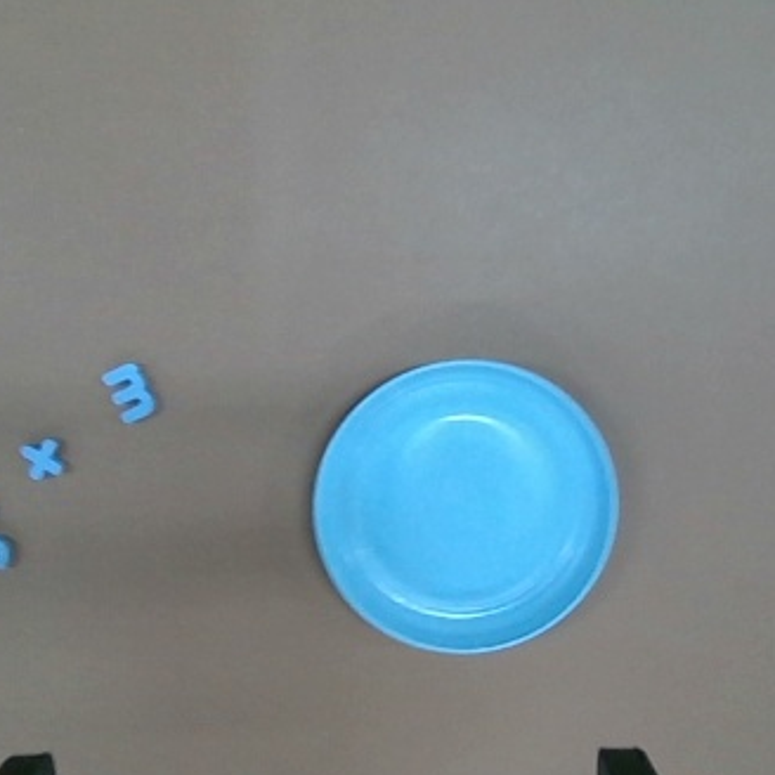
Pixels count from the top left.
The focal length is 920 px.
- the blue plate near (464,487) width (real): 19.8cm
